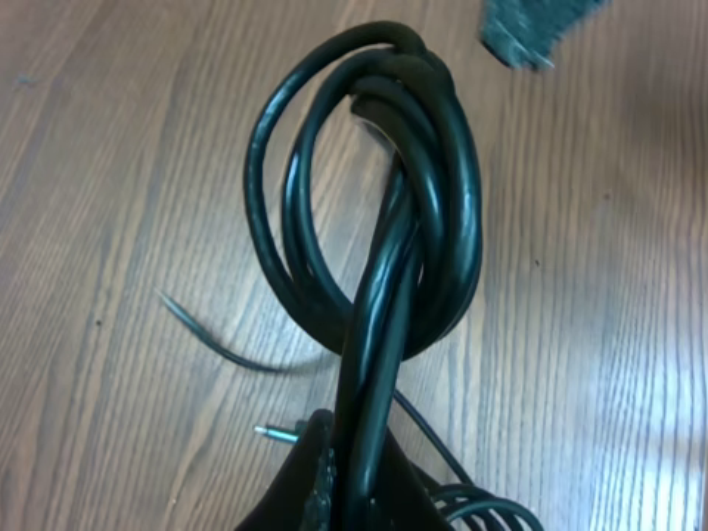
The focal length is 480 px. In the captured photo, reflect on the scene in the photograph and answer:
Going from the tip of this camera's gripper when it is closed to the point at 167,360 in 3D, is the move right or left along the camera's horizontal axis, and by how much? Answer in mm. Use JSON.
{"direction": "left", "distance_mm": 138}

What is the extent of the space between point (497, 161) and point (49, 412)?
0.395 m

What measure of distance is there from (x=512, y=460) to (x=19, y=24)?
22.00 inches

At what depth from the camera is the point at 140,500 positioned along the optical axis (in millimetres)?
331

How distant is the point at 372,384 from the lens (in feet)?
0.254

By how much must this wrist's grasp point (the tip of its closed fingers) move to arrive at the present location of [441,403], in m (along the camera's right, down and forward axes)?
(0.064, 0.066, 0.252)

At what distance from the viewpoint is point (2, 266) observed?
0.376m

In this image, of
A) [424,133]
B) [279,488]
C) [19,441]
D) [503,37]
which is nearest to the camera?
[279,488]

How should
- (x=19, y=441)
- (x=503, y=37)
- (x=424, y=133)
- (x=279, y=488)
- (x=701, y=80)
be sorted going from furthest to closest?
(x=701, y=80), (x=19, y=441), (x=503, y=37), (x=424, y=133), (x=279, y=488)

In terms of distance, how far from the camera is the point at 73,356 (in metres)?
0.358

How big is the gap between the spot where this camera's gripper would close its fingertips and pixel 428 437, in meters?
0.267

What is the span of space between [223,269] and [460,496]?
0.784 feet

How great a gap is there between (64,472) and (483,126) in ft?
1.365

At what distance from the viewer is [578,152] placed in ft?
1.304

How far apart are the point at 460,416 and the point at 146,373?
23.2 cm

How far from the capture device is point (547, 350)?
0.356 metres

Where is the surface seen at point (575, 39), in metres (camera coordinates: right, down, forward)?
(0.199, -0.203, 0.426)

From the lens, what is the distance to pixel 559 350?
1.169 feet

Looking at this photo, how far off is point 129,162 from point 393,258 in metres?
0.381

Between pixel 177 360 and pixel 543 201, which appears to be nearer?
pixel 177 360

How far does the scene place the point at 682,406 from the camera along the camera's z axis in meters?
0.345

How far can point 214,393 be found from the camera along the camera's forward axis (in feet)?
1.148

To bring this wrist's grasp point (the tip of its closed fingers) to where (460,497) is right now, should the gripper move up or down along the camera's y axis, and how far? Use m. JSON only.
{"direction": "down", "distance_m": 0.126}

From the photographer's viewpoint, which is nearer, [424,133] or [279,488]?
[279,488]

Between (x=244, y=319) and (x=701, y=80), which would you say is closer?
(x=244, y=319)

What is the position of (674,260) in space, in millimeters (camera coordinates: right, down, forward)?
(253, -4, 373)

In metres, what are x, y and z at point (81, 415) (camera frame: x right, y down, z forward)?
(-0.198, 0.109, 0.347)
